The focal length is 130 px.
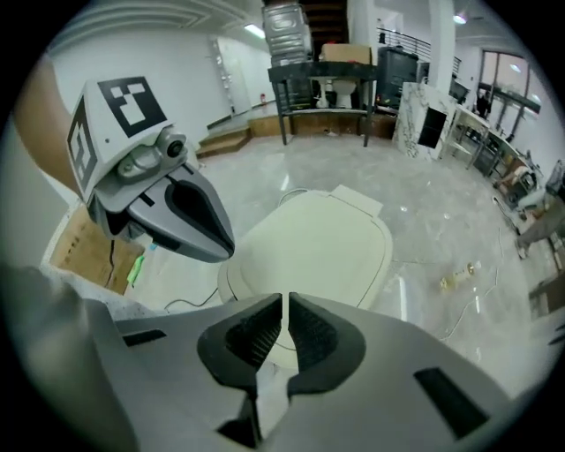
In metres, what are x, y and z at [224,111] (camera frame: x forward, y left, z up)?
(2.271, 1.388, 2.644)

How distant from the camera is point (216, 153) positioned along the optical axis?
1704mm

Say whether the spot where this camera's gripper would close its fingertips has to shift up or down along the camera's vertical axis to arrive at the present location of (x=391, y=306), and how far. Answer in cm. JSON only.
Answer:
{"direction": "down", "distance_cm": 27.0}

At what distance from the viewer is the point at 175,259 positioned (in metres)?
0.72

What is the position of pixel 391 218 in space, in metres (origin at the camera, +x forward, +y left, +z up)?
(0.675, -0.619, 0.066)

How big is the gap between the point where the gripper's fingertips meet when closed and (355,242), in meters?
0.15

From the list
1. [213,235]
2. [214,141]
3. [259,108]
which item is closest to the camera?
[213,235]

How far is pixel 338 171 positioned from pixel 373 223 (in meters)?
0.95

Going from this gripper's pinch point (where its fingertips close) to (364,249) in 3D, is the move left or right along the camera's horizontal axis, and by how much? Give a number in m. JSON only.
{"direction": "right", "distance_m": 0.126}

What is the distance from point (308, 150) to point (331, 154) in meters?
0.26

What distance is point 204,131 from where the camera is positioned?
77.53 inches

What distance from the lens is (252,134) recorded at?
185.2cm

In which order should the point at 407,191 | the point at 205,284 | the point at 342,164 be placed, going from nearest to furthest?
the point at 205,284
the point at 407,191
the point at 342,164

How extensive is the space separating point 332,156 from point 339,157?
0.07 meters

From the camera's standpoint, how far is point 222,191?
1087mm

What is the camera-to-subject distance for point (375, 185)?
2.789 ft

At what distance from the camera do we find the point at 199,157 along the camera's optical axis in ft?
5.90

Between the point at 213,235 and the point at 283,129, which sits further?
the point at 283,129

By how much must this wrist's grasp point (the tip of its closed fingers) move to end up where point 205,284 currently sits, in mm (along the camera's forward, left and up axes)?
(498, 414, -232)

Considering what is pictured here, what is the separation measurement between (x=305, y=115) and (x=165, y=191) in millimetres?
1686

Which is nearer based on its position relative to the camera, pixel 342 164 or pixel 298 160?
pixel 342 164

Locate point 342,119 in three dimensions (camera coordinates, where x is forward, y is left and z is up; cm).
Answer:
(141.3, -74.7, 146.5)

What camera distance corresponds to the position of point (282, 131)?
135.5 centimetres

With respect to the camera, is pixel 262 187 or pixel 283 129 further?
pixel 283 129

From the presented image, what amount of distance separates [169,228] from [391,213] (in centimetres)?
95.9

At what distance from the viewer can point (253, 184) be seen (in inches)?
41.22

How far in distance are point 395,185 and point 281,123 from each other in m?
1.31
